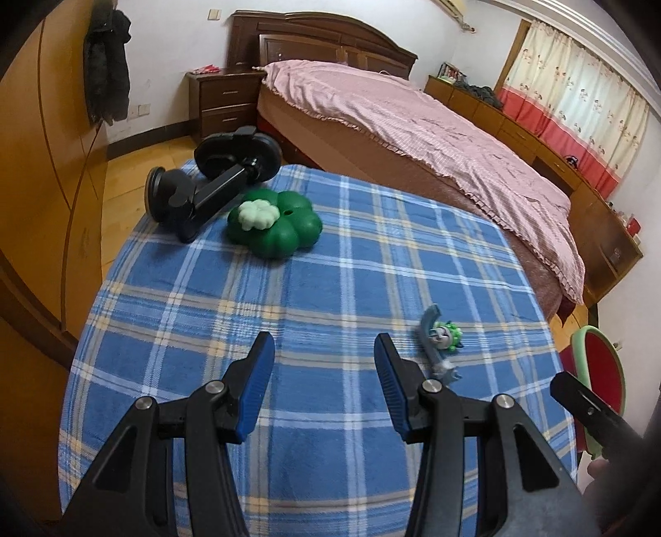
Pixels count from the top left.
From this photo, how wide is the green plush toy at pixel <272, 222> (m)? 0.094 metres.
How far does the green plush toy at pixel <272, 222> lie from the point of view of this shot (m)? 0.220 metres.
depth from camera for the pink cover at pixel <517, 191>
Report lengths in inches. 31.5 inches.
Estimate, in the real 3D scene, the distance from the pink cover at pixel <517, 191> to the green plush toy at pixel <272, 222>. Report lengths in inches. 41.9 inches.
